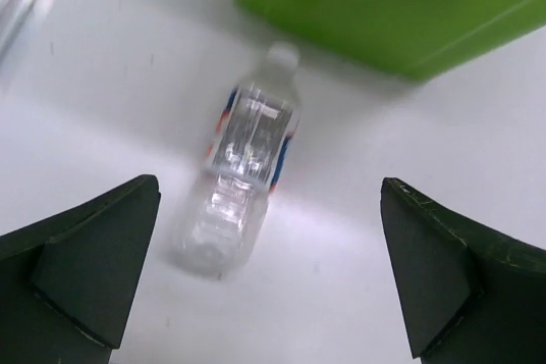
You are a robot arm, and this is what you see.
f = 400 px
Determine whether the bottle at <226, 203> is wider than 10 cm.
No.
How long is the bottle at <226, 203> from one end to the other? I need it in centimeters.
It measures roughly 22.3 cm.
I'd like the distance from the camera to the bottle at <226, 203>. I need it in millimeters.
Its depth is about 318 mm.
